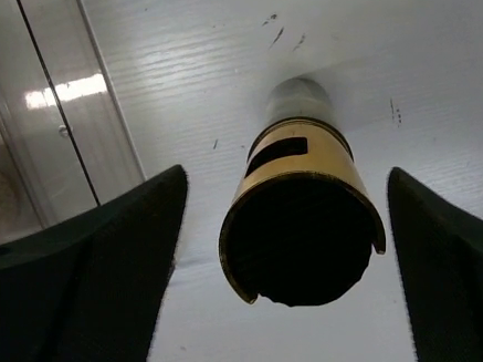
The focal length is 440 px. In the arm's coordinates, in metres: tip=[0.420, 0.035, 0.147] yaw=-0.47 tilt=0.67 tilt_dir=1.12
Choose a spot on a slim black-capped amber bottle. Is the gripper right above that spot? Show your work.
Slim black-capped amber bottle: pixel (298, 228)
Where the gripper would land: (285, 175)
Offset right in the picture: about 0.005 m
Offset up in the picture: about -0.001 m
Picture right, in the arm's axes = (cos(yaw), sin(yaw)) = (cos(-0.47), sin(-0.47)) = (0.892, -0.453)
Picture up, in the arm's axes = (-sin(yaw), cos(yaw)) = (0.453, 0.892)
Move = offset right * picture right + offset up * picture up = 0.005 * (0.892, -0.453) + (-0.001) * (0.453, 0.892) = (0.004, -0.003) m
Goal = tip + move = (0.420, 0.035) + (0.004, -0.003) = (0.424, 0.032) m
Length of the move = sqrt(0.004^2 + (-0.003)^2) = 0.005 m
Lined up (within 0.02 m)? 0.005 < 0.02, so yes
